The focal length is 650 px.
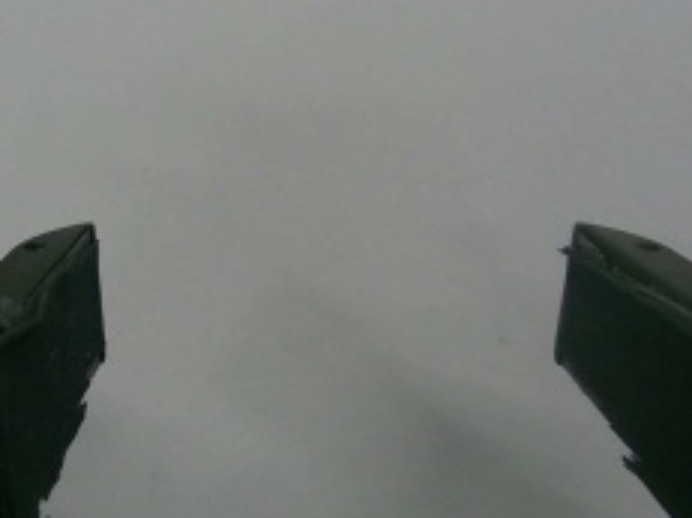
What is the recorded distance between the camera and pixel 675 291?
78mm

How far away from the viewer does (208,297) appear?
14.2 cm

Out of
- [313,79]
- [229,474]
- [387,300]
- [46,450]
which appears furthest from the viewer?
[313,79]

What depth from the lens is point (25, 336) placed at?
0.230ft

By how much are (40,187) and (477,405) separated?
0.113m

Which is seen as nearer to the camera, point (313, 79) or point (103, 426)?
point (103, 426)

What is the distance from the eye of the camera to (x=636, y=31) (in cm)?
19.2

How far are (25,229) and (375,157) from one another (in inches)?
3.42

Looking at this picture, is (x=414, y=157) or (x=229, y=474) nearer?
(x=229, y=474)

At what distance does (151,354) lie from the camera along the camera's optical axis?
0.135 meters

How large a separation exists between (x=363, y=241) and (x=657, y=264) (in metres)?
0.076

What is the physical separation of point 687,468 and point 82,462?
101 millimetres

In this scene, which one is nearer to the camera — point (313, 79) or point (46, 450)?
point (46, 450)

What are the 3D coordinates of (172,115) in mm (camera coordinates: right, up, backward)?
(-46, 38, -166)

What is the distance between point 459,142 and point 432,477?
83 millimetres

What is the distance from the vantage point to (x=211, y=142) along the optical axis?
16.3cm

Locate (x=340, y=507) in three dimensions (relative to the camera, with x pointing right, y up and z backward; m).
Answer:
(-0.001, -0.046, -0.124)

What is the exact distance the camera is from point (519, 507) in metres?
0.127

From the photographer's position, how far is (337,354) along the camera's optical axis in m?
0.138

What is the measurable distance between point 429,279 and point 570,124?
61 millimetres

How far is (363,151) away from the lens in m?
0.165

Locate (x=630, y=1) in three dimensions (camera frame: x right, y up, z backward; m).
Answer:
(0.083, 0.076, -0.198)

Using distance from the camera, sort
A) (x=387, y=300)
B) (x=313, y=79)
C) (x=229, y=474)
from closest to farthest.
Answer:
(x=229, y=474) → (x=387, y=300) → (x=313, y=79)
